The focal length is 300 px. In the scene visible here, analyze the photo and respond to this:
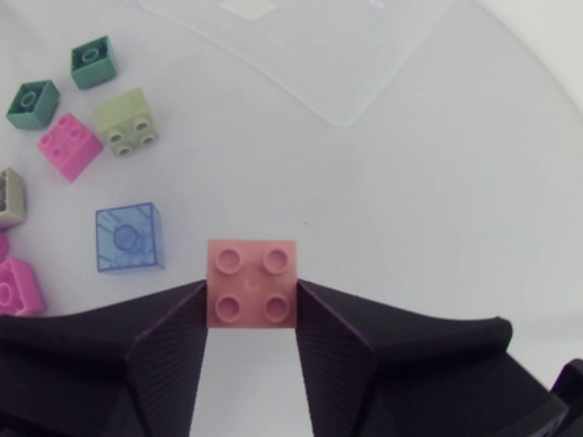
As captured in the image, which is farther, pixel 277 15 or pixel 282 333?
pixel 277 15

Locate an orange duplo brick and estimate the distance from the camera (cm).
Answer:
(251, 278), 9.8 cm

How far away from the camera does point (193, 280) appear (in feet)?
0.49

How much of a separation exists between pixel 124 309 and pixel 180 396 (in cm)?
2.9

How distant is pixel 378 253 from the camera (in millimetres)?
172

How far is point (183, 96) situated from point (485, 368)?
0.20m

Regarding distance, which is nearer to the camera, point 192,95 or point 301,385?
point 301,385

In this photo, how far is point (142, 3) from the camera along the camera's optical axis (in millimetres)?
202

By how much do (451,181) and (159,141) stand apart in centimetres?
20.4

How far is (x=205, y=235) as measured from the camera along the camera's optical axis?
156mm

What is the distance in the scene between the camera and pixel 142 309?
0.06 metres

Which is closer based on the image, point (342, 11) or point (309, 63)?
point (309, 63)

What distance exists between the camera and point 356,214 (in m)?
0.18

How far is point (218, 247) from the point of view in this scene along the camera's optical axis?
98 mm

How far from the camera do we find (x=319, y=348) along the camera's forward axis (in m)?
0.07

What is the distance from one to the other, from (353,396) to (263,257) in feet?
0.19

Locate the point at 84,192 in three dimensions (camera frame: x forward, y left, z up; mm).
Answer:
(148, 123, 15)

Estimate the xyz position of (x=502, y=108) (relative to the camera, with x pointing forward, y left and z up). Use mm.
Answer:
(249, -234, 115)
